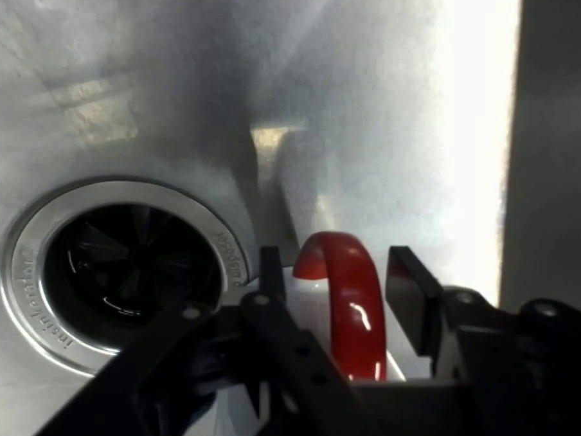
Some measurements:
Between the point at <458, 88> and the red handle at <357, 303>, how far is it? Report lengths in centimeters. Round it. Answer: Just about 10 cm.
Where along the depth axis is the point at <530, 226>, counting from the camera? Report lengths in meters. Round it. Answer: It's 0.24 m away.
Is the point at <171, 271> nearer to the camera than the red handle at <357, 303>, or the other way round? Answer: The red handle at <357, 303>, I think.
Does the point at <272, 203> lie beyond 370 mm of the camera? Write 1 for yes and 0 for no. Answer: 0
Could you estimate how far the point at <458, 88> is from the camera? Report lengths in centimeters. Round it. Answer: 20 cm from the camera.
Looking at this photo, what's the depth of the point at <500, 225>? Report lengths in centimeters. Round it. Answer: Depth: 24 cm.
